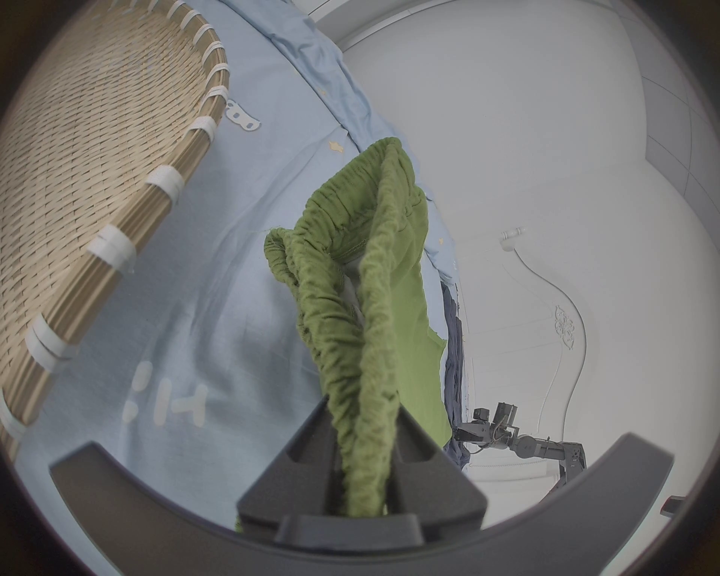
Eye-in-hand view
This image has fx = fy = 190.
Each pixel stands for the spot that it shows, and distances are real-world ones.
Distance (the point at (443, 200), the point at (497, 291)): 95.7 cm
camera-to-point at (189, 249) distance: 9.6 cm
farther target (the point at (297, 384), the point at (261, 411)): the point at (297, 384)
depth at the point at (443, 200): 152.4 cm
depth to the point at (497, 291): 97.7 cm
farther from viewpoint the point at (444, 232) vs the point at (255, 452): the point at (444, 232)
